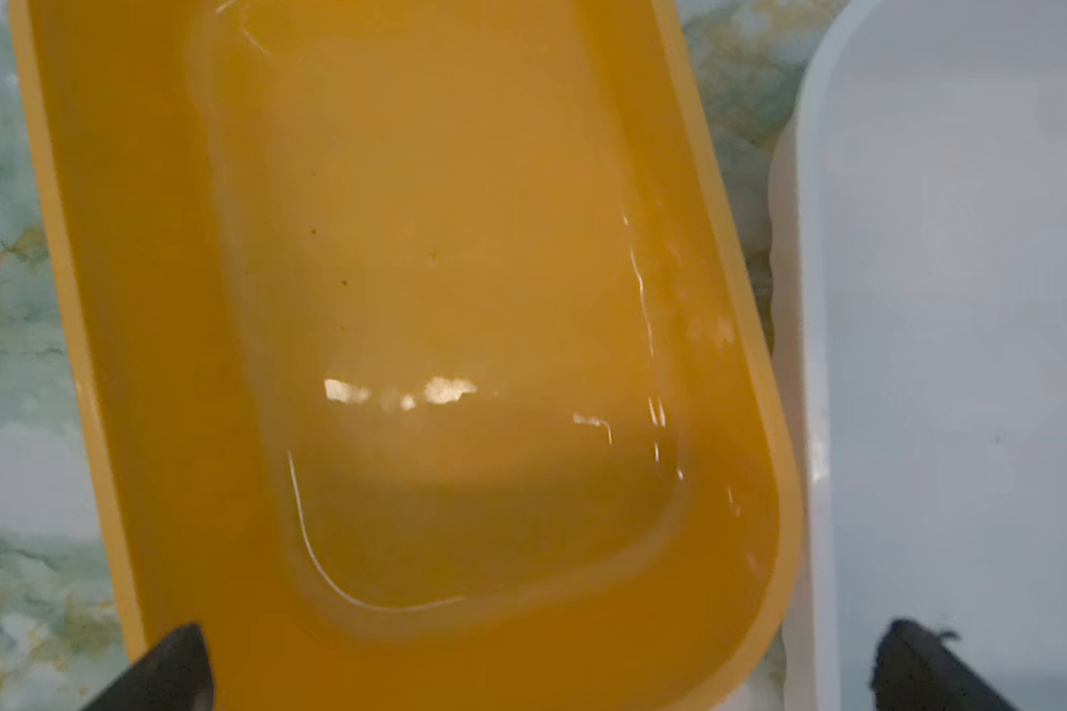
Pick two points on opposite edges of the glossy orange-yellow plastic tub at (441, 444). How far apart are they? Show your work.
True size ≈ 16.0 cm
Opposite edges: (70, 344), (719, 182)
Size in pixels = √((719 − 70)² + (344 − 182)²) = 669 px
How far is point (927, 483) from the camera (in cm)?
21.8
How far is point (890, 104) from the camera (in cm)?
22.6
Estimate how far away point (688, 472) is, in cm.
21.7
